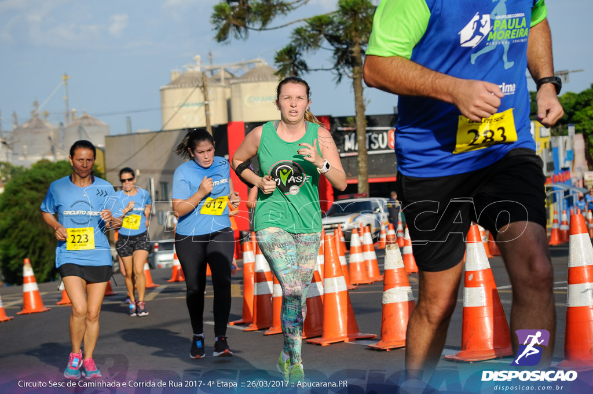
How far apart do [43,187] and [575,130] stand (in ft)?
166

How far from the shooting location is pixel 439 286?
10.4 ft

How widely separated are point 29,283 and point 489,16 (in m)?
11.0

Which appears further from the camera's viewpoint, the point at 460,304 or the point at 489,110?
the point at 460,304

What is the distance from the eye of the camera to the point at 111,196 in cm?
618

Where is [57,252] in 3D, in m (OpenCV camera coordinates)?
(-2.02, 0.47, 5.97)

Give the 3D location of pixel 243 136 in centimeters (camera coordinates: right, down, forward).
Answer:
(-281, -320, 3741)

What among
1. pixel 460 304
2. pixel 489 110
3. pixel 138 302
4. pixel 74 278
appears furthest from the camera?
pixel 138 302

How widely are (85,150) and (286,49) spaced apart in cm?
2150

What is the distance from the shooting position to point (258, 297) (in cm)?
799

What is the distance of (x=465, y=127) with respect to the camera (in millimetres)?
2947

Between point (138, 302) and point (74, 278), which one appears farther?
point (138, 302)

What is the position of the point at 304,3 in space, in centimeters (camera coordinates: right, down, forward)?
(30, -689, 2514)

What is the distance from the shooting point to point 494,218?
9.60 feet

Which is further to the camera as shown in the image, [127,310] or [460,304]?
[127,310]

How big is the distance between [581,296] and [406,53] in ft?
8.10

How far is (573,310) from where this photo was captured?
4.51 meters

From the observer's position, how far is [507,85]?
2.94 m

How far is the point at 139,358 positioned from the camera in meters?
6.58

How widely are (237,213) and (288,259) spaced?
79.6 inches

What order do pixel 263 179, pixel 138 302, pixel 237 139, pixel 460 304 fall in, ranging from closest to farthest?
pixel 263 179
pixel 460 304
pixel 138 302
pixel 237 139

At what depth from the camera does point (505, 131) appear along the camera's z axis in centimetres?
293

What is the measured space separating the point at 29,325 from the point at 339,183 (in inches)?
268
